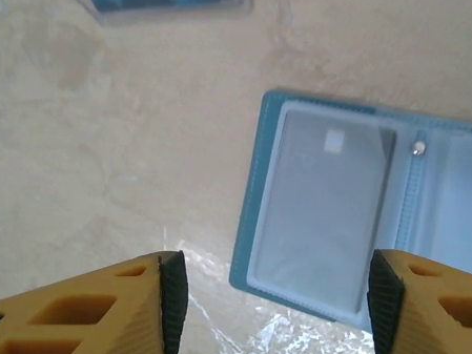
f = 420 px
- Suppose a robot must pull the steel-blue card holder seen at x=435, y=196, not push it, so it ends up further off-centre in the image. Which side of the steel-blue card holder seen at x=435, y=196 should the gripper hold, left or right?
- Right
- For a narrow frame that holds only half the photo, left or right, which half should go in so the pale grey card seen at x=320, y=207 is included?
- Right
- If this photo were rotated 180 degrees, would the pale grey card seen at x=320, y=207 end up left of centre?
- Yes
